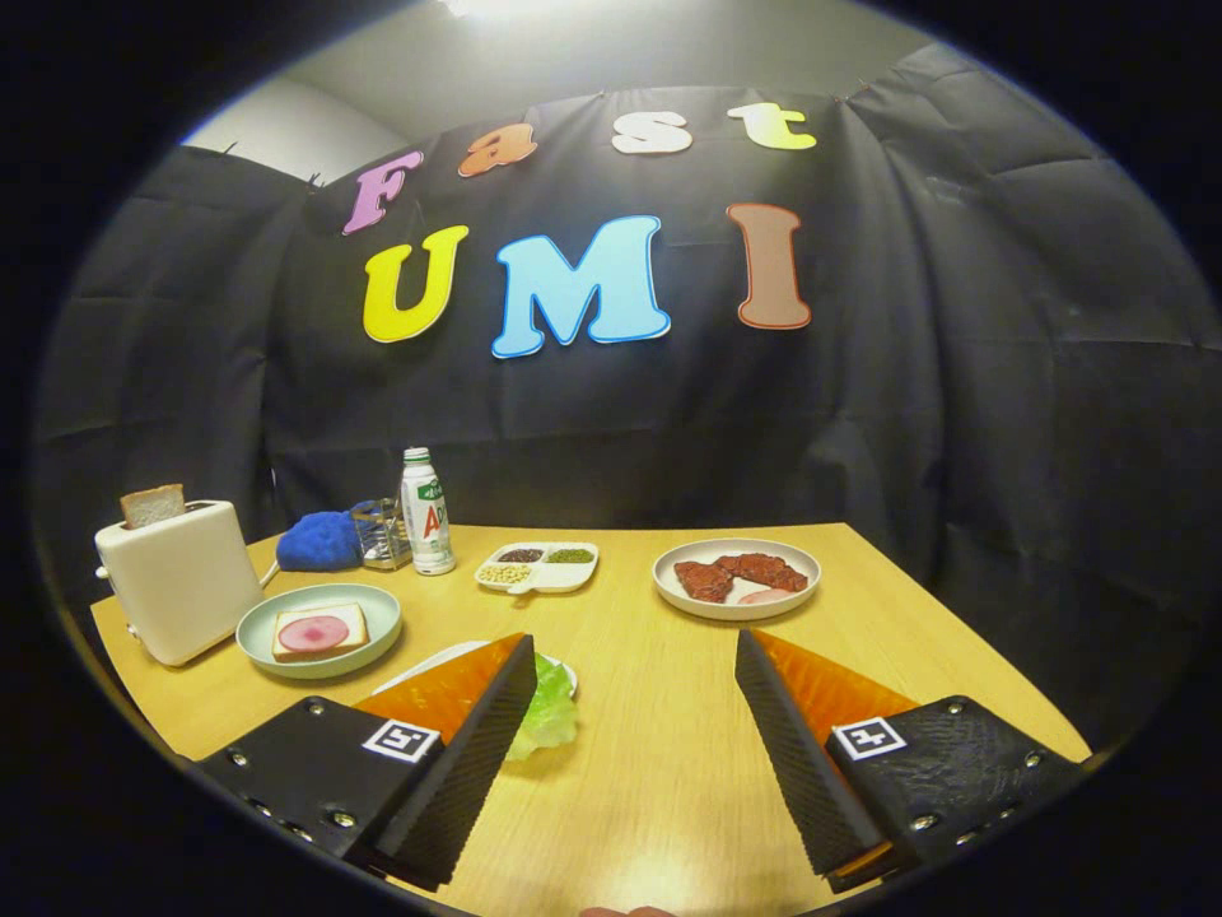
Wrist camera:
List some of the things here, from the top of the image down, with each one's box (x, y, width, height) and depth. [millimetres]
- blue letter M: [491, 215, 180, 144], 695 mm
- white bottle: [401, 447, 55, 129], 525 mm
- blue cloth: [276, 511, 87, 61], 508 mm
- white plate: [653, 537, 168, 85], 479 mm
- white divided dish: [475, 541, 125, 54], 513 mm
- brown meat slice: [715, 553, 93, 39], 487 mm
- brown meat slice: [675, 562, 58, 40], 469 mm

